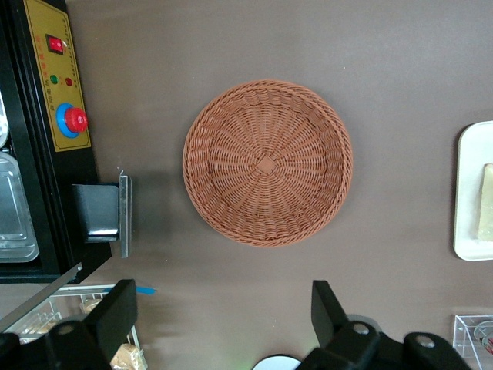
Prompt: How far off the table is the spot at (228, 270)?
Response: 0.0 centimeters.

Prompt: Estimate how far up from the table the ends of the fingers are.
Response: 42.0 centimeters.

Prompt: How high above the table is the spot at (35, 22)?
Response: 10.6 centimeters.

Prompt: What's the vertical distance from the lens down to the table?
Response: 56.2 centimeters.

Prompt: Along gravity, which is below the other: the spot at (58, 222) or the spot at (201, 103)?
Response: The spot at (201, 103).

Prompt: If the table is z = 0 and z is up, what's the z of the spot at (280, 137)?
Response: 1.7 centimeters.

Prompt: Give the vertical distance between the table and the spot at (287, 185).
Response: 1.6 centimeters.

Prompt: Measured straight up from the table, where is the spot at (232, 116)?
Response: 1.5 centimeters.

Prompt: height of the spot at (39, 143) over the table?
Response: 14.8 centimeters.

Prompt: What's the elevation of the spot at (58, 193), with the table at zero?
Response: 13.4 centimeters.

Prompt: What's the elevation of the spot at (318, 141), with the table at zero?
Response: 1.7 centimeters.

